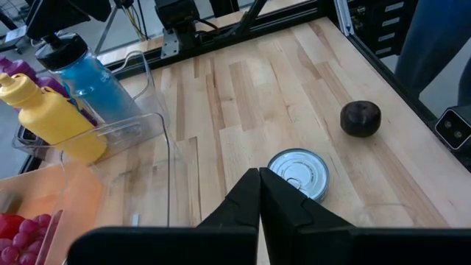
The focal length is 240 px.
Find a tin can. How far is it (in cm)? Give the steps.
Pixel: (296, 164)
Opposite edges: (280, 152), (327, 186)
Apparent span = √((327 − 280)² + (186 − 152)²) = 58 px
Real span ≈ 8.0 cm
Distance = focal length × real span / apparent span = 240 × 8.0 / 58 = 33.1 cm
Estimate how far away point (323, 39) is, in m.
0.548
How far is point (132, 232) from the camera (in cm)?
3.5
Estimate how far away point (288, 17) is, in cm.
61.9
